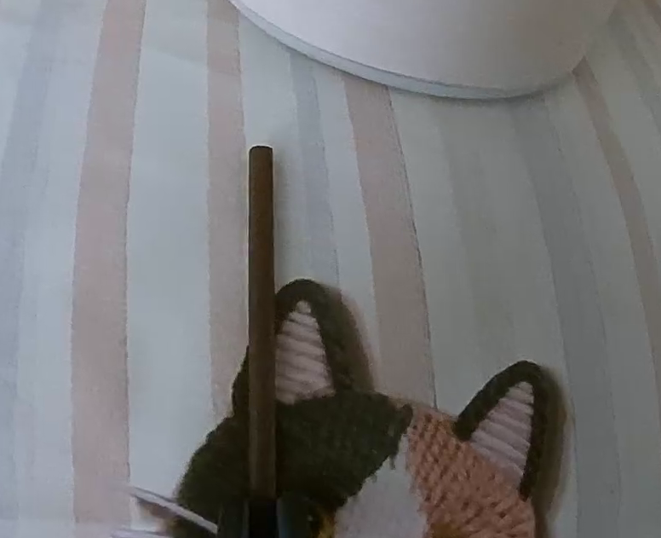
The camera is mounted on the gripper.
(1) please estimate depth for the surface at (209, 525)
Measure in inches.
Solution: Approximately 4.4 inches
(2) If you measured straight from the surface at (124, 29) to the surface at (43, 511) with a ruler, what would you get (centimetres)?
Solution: Approximately 15.7 centimetres
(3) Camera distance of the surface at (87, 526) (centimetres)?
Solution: Approximately 10.8 centimetres
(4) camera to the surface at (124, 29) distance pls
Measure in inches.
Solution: Approximately 6.3 inches
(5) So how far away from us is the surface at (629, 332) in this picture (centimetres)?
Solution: Approximately 14.8 centimetres
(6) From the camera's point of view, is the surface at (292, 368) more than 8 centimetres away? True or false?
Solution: True
